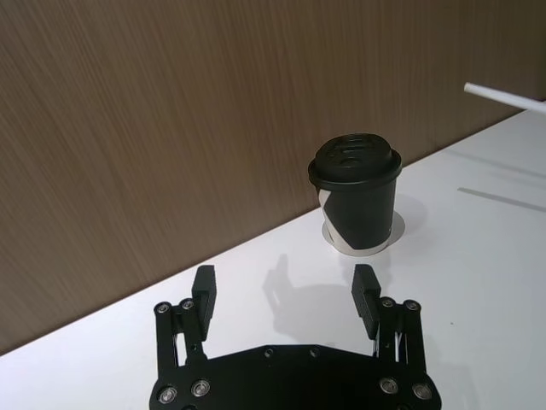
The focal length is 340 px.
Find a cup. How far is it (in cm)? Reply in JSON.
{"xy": [355, 168], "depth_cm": 29.5}
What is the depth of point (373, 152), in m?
0.31
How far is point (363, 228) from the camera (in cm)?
32.7
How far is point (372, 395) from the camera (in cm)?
11.0
